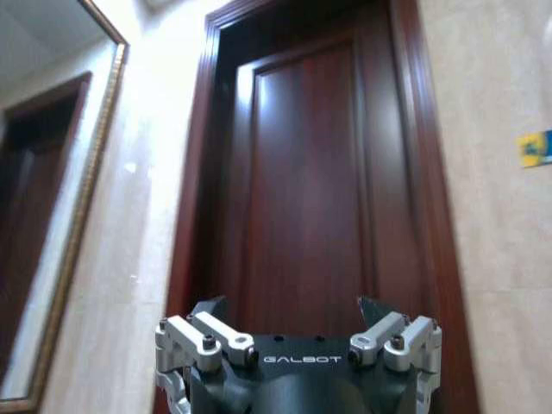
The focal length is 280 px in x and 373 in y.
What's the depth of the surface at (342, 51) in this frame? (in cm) 103.3 centimeters
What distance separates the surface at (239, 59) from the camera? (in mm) 1222 millimeters
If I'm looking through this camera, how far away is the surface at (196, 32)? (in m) 1.252 meters
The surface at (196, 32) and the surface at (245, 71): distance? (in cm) 27.6 centimeters
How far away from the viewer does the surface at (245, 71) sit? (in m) 1.205 meters
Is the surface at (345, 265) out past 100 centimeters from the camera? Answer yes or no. no
